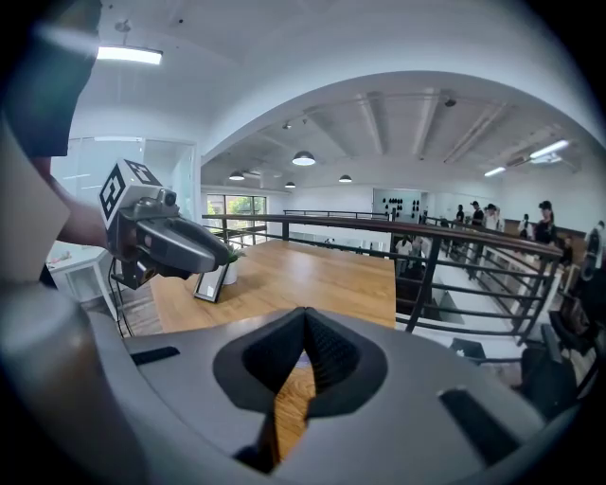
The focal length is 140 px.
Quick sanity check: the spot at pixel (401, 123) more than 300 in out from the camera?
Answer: no
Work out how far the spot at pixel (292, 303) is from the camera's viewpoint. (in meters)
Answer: ~0.450 m
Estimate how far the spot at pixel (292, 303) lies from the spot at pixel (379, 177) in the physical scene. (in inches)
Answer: ~250.4 in
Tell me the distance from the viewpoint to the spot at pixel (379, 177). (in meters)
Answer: ~5.279 m
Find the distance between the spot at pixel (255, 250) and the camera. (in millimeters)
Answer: ~986 mm
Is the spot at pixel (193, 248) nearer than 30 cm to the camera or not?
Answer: yes
